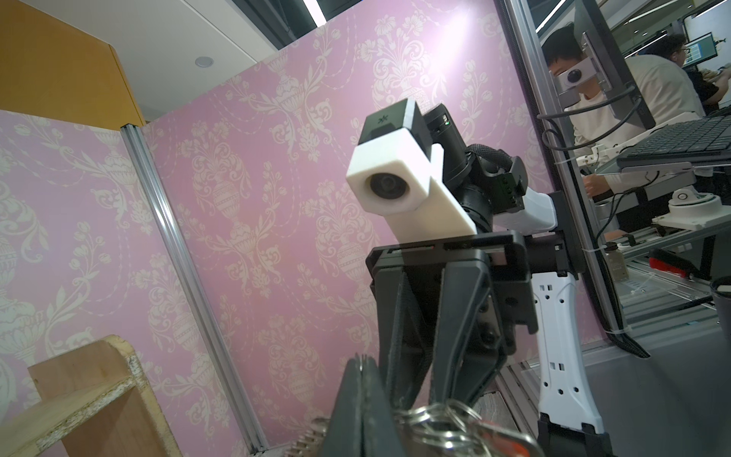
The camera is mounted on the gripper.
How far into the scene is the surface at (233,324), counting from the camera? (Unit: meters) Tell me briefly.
Looking through the camera, the surface at (233,324) is about 0.769 meters away.
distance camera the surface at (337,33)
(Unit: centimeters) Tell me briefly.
Relative to the camera, the surface at (337,33) sits at a depth of 62.7 centimeters.
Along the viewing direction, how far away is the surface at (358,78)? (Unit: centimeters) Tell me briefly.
From the viewpoint of this photo, the surface at (358,78) is 63.3 centimeters away.
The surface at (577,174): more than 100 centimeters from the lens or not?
no
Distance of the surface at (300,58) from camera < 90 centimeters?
yes
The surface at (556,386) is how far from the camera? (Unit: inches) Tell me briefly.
In this image, the depth of the surface at (556,386) is roughly 14.1 inches.
